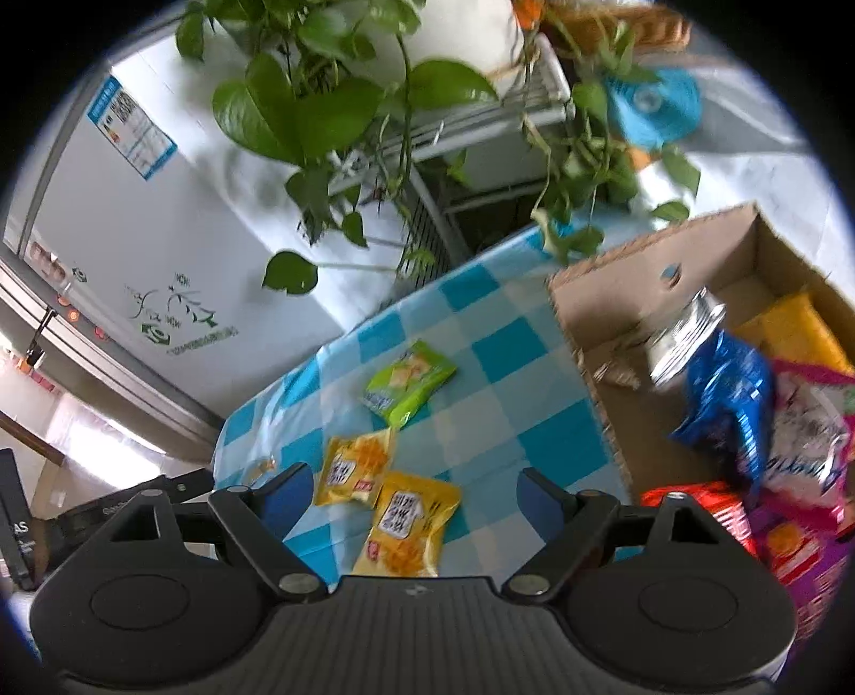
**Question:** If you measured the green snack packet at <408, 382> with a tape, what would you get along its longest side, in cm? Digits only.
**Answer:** 8.2

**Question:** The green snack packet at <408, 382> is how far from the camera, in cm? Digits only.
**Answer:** 35.0

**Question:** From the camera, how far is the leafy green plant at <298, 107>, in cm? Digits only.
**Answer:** 20.6

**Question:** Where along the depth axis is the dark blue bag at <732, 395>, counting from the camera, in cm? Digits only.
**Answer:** 15.4

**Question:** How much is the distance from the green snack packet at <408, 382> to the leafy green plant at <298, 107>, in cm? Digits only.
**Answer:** 23.9

